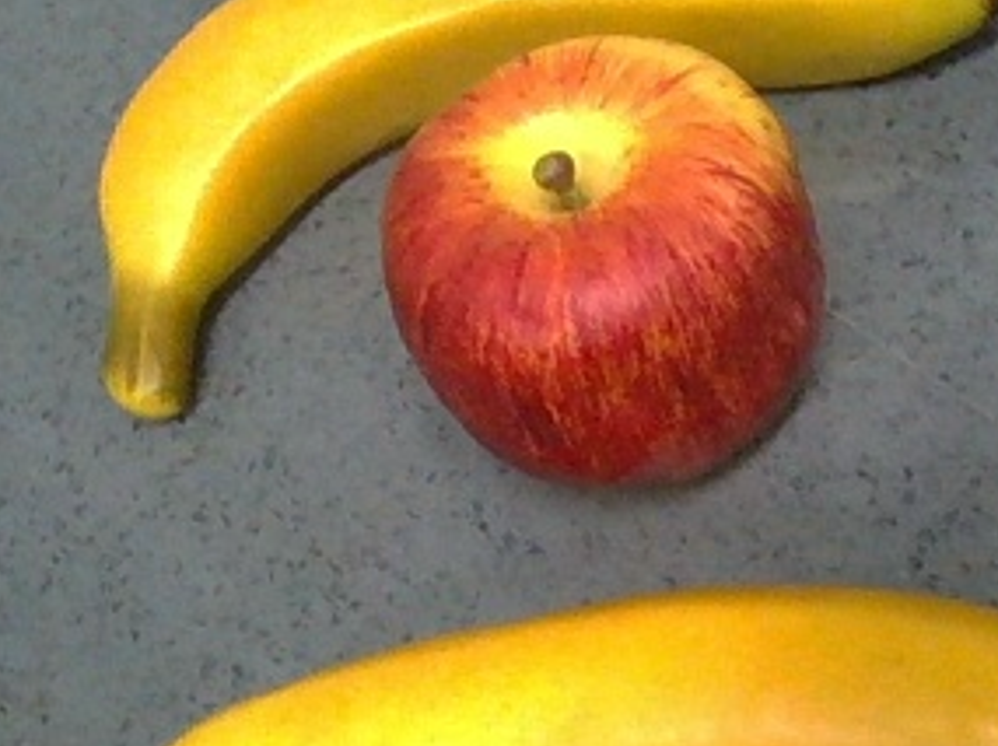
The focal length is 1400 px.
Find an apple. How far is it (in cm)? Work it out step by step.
Pixel: (607, 281)
Edges: (602, 36), (602, 481)
Span in the image = 481 − 36 = 445 px
Physical span ≈ 6.9 cm
Depth = focal length × physical span ÷ span in the image = 1400 × 6.9 ÷ 445 = 21.7 cm
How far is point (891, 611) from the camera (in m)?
0.195
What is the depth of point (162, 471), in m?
0.274
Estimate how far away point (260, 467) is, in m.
0.271
